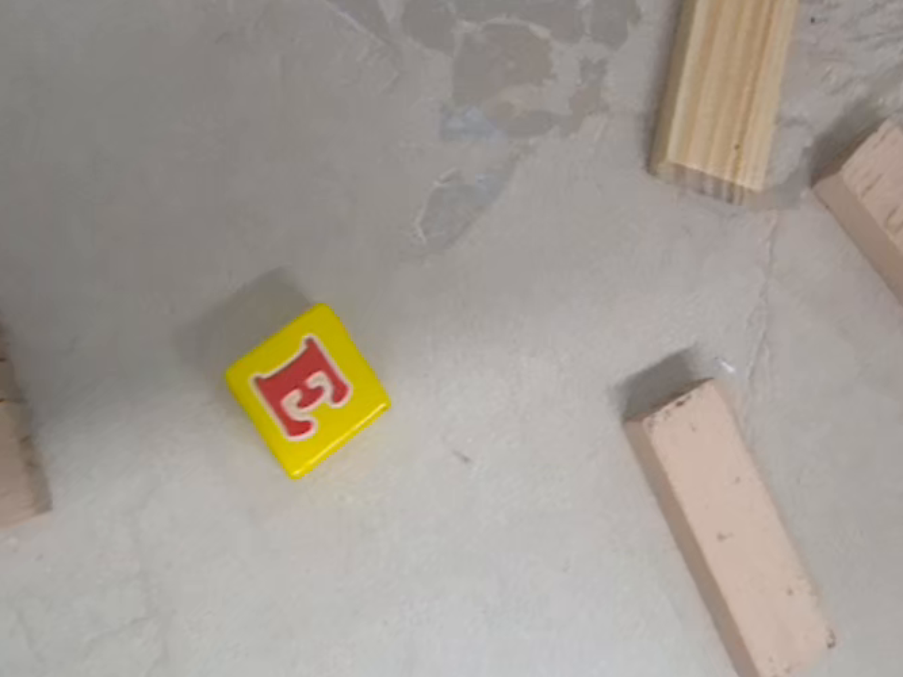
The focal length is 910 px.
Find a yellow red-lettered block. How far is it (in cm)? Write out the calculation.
Position in the image: (305, 387)
Endpoints: (269, 334), (346, 444)
Apparent span = sqrt((346 - 269)**2 + (444 - 334)**2) = 134 px
Physical span ~ 2.9 cm
Distance from the camera = focal length * physical span / apparent span = 910 * 2.9 / 134 = 19.7 cm
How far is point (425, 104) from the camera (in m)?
0.24
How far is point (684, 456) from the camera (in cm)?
23.9
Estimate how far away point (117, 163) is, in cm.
22.4
